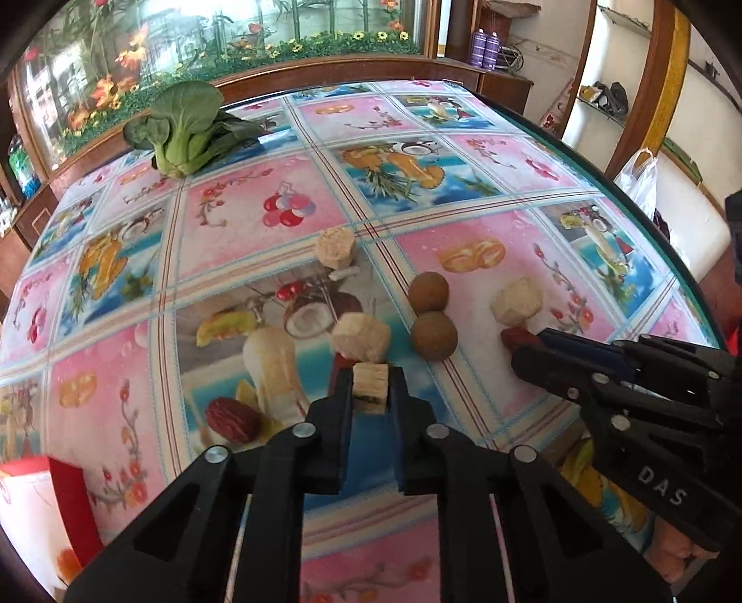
To fit around the cut chunk, the fingers should spread 2 centimeters.
Of the leafy vegetable and the cut chunk, the lower depth value goes to the cut chunk.
Looking at the date and the table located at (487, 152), what sits nearer the lens is the date.
